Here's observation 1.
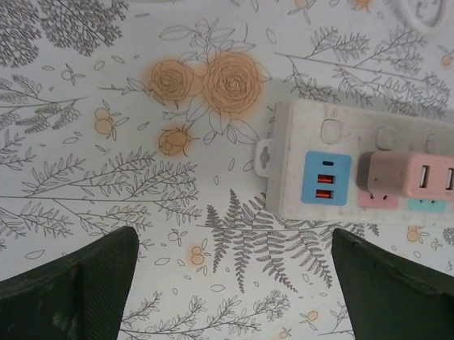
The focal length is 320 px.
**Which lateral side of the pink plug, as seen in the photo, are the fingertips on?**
left

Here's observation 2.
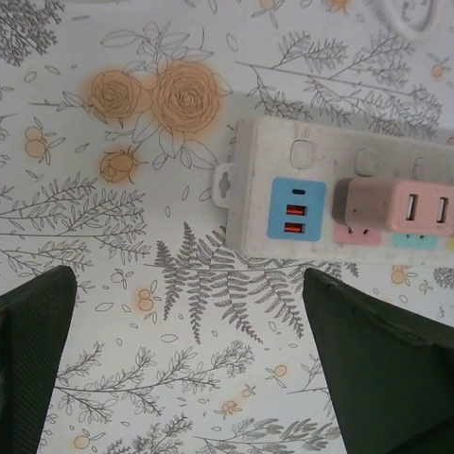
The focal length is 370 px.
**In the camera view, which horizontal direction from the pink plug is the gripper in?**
left

